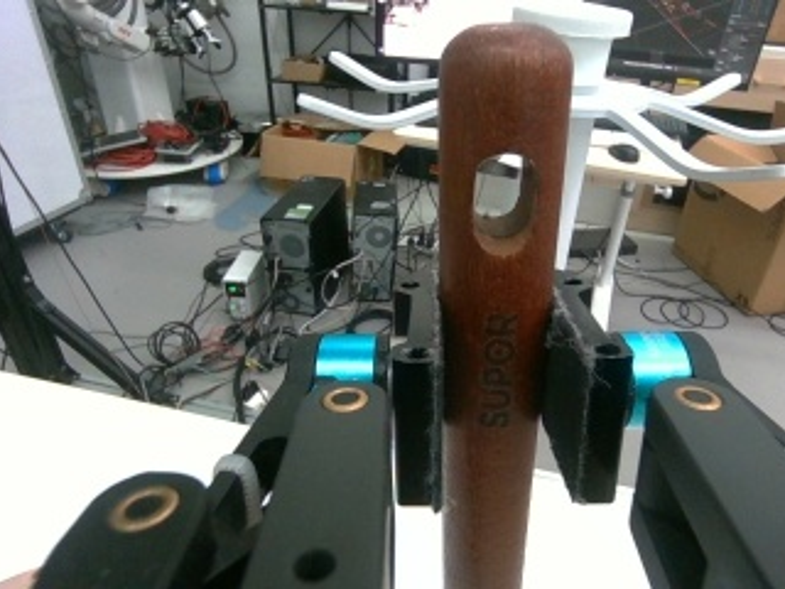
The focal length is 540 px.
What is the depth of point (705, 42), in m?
1.470
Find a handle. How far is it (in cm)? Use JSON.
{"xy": [506, 74], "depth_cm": 7.5}
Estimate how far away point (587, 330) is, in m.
0.083
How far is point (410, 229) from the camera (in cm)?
225.1
